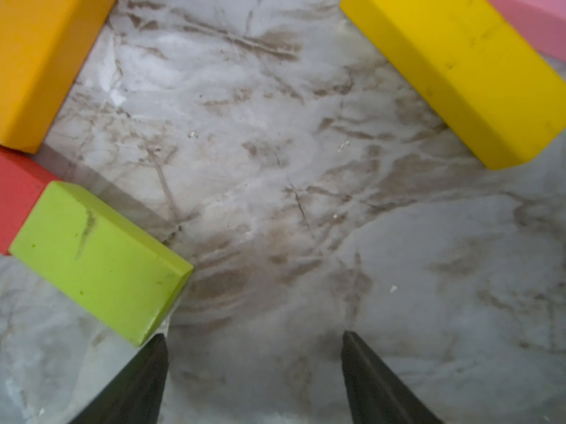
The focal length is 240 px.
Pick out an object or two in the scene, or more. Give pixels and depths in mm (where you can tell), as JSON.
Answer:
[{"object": "pink block", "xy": [553, 29]}, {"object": "yellow bar", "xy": [461, 76], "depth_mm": 93}]

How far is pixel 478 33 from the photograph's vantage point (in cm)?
9.4

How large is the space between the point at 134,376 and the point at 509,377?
0.464ft

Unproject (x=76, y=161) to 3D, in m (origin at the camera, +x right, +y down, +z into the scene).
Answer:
(-0.090, -0.021, 0.093)

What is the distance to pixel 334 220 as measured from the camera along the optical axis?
0.10 metres

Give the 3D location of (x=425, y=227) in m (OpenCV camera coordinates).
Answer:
(0.058, 0.006, 0.106)

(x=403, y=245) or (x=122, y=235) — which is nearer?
(x=122, y=235)

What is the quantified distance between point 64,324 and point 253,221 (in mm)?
90

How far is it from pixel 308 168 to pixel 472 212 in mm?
69

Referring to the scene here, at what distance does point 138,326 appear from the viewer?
0.08m

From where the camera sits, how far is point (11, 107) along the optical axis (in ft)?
0.26

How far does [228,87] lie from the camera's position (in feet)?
0.33

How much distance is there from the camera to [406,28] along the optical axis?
0.303 ft

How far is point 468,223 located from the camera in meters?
0.11

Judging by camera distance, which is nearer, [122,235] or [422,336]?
[122,235]

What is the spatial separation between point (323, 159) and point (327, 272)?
0.145 feet

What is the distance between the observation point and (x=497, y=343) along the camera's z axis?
4.22 inches
